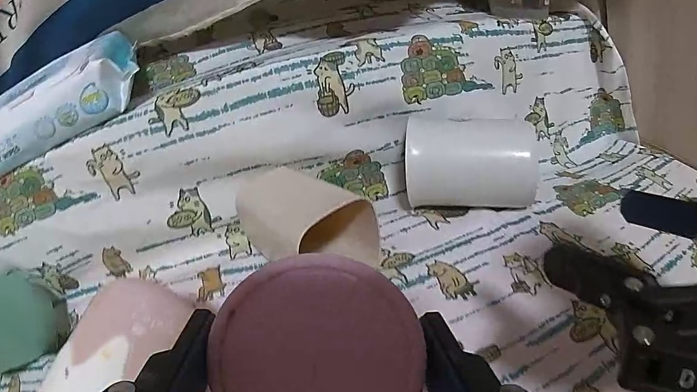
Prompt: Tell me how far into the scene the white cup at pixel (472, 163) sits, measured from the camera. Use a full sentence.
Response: The depth of the white cup at pixel (472, 163) is 28.0 cm.

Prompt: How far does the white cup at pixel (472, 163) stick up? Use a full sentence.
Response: The white cup at pixel (472, 163) rises 7.7 cm from the work surface.

